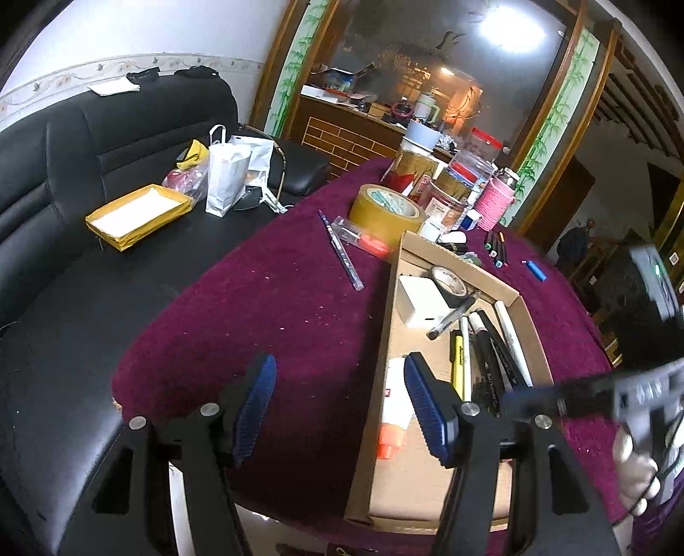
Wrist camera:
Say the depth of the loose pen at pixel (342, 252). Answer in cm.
About 30.1 cm.

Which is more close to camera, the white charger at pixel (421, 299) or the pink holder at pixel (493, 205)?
The white charger.

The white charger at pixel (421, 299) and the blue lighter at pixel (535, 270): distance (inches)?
About 22.5 in.

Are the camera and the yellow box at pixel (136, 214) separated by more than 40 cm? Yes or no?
Yes.

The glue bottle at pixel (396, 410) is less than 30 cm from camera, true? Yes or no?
Yes.

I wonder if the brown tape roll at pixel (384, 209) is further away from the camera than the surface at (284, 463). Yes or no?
Yes.

